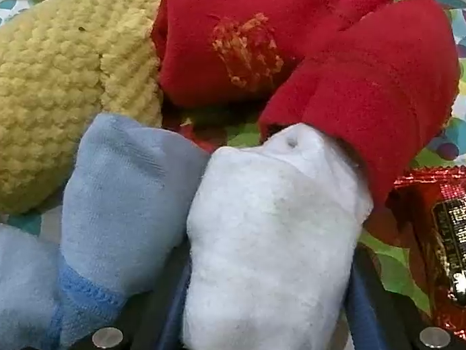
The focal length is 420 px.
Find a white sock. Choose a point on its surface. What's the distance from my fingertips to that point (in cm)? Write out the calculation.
Where the fingertips would meet: pixel (272, 266), depth ≈ 12.9 cm
White sock: pixel (275, 219), depth ≈ 9.5 cm
Ahead = object depth - fingertip depth = 9.5 - 12.9 = -3.4 cm
Right of the fingertips ≈ 0.0 cm
Down from the fingertips ≈ -2.1 cm
Distance = √(ahead² + right² + down²) = √((-3.4)² + 0.0² + (-2.1)²) = 4.0 cm
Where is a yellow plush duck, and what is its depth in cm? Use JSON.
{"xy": [13, 110], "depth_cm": 12.7}
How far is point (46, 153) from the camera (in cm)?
14.0
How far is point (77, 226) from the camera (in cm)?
10.2
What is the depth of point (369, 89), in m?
0.11
